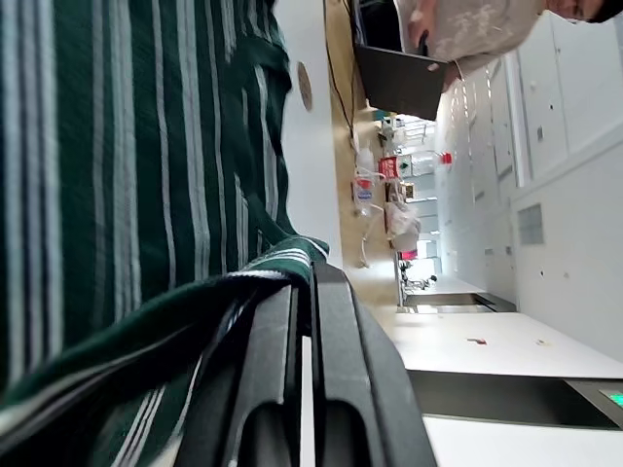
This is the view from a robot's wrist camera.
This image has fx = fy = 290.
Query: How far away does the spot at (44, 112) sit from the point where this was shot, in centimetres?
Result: About 8.9 cm
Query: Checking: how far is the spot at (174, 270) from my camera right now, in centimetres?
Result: About 13.1 cm
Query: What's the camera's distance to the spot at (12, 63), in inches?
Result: About 3.2 in
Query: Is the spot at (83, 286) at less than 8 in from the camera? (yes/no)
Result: Yes
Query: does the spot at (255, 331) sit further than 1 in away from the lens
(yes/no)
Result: Yes
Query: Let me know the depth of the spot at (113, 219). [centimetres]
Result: About 10.8 cm
